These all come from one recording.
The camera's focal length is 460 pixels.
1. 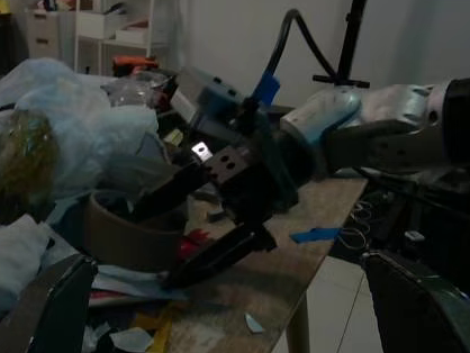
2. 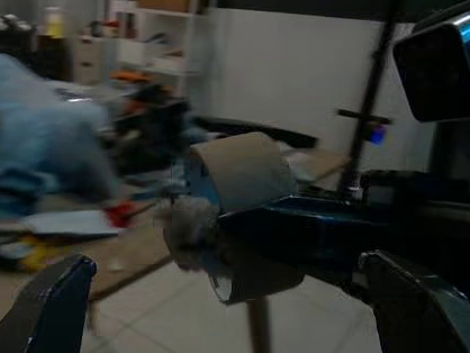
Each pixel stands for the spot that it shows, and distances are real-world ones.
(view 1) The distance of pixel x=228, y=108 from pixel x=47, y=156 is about 156 millimetres.
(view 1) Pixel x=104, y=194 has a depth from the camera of 358 millimetres.
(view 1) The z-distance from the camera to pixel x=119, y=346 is 262 millimetres.
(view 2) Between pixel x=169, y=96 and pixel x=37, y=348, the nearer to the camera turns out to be pixel x=37, y=348.
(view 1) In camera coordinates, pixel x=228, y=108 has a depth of 318 millimetres.
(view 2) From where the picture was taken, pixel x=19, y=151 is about 492 millimetres away.
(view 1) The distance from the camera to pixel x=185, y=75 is 346 millimetres.
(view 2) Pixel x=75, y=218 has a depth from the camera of 446 millimetres.
